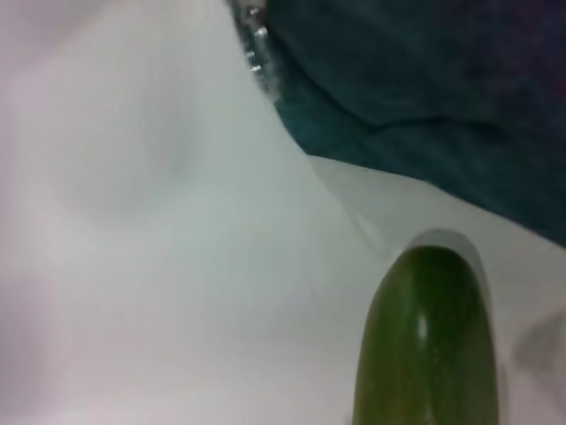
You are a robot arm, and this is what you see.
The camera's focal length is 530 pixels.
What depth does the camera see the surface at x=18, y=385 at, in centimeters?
Looks like 25.6 cm.
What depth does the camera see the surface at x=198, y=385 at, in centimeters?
Looks like 23.2 cm.
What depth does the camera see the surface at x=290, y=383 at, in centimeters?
Looks like 22.2 cm.
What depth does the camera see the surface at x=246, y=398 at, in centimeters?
Looks like 22.8 cm.
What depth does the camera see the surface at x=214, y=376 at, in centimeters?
Looks like 23.0 cm.
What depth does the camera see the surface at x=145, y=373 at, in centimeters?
Looks like 23.7 cm.
